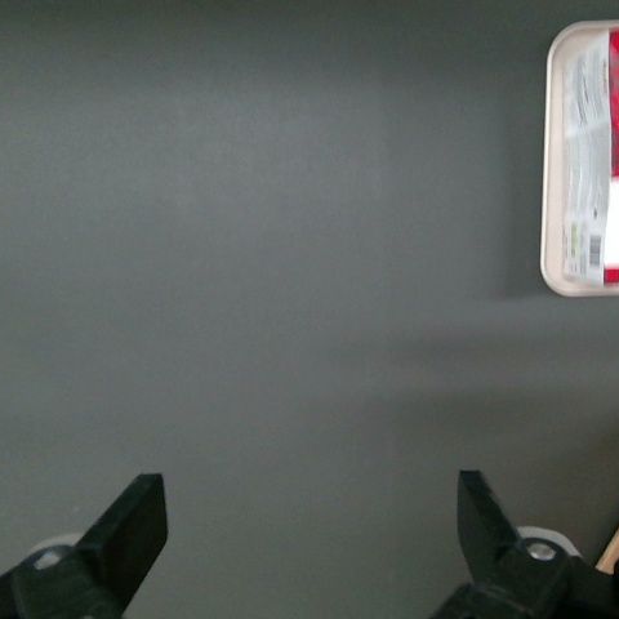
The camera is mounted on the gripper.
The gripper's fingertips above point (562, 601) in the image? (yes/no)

Yes

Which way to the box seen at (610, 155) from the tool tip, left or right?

Right

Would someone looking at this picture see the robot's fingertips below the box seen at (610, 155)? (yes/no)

Yes

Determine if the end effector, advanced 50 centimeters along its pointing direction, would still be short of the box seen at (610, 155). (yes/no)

No

